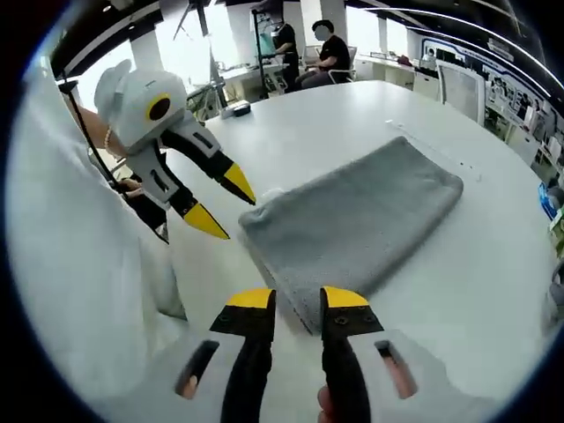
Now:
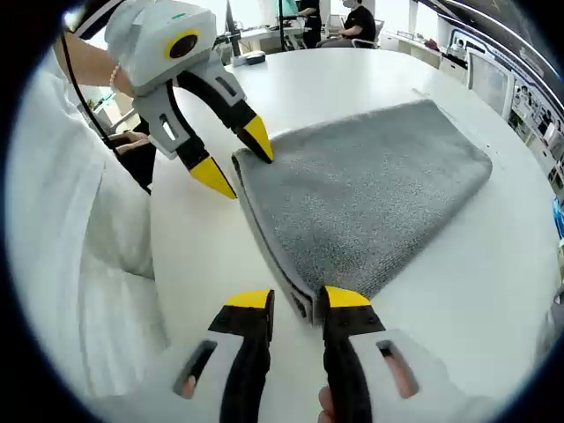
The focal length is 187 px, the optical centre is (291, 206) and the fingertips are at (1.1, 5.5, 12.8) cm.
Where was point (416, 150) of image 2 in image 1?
[388, 192]
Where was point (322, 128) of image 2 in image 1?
[307, 189]
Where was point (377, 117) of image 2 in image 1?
[353, 170]
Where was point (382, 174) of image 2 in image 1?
[361, 220]
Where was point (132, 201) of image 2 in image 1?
[160, 254]
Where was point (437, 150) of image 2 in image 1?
[408, 187]
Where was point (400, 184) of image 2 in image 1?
[376, 226]
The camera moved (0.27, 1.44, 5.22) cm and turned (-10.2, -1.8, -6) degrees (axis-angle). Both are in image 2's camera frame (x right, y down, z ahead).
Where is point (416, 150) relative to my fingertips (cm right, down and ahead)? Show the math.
In image 1: (388, 192)
Lens distortion: too large to triangulate
Depth by eye ≈ 18.1 cm
Right of the camera ≈ 15.0 cm
Down from the camera ≈ -6.7 cm
Offset = (right, down, depth) - fingertips = (15.0, -6.7, 18.1) - (1.1, 5.5, 12.8) = (13.9, -12.2, 5.3) cm
Would closing now pinch that exact spot? no
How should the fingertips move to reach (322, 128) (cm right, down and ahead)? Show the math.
In image 1: (307, 189)
Lens distortion: too large to triangulate
Depth by eye ≈ 20.2 cm
Right of the camera ≈ 3.5 cm
Down from the camera ≈ -9.0 cm
Offset = (right, down, depth) - fingertips = (3.5, -9.0, 20.2) - (1.1, 5.5, 12.8) = (2.4, -14.5, 7.4) cm
Would closing now pinch that exact spot? no
